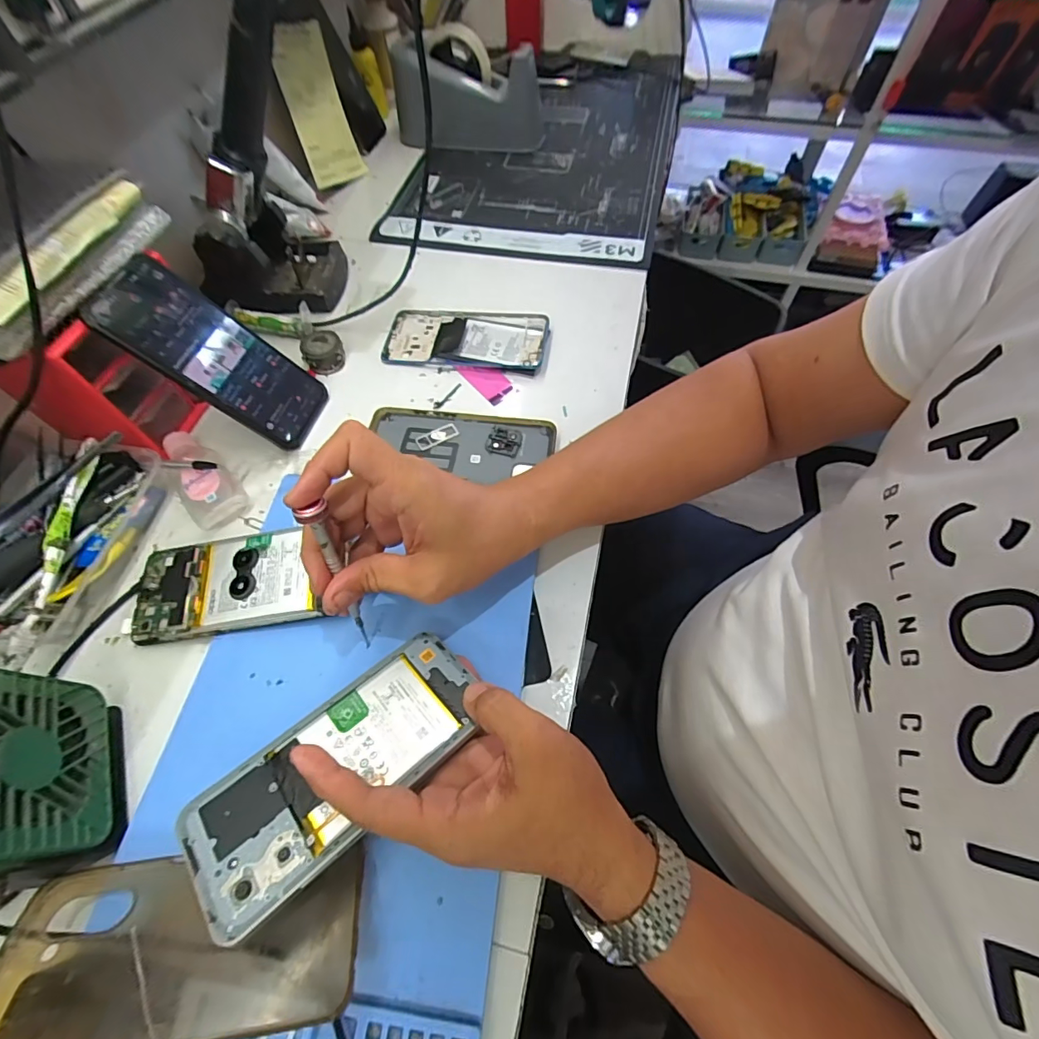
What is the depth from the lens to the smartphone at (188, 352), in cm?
40.6
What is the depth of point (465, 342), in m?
0.486
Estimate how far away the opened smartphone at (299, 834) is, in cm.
27.0
